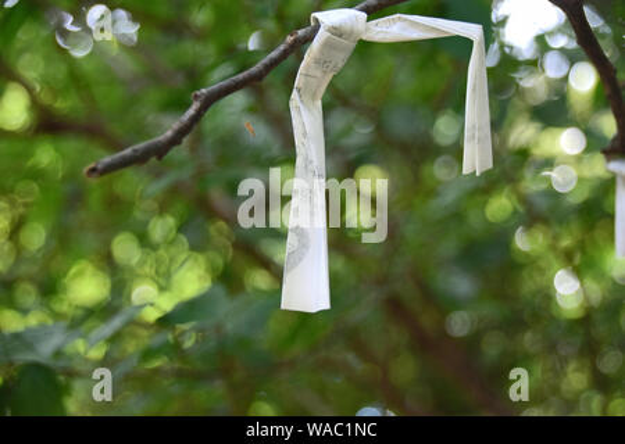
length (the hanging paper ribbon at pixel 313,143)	4.3 inches.
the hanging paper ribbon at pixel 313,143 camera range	14.0 inches.
